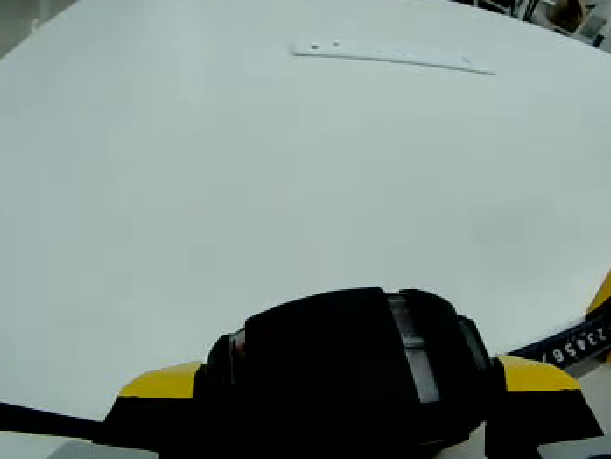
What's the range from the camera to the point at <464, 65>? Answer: 16.5 inches
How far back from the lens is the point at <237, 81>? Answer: 13.2 inches
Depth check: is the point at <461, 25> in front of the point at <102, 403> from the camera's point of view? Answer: no
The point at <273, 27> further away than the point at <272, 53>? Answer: yes
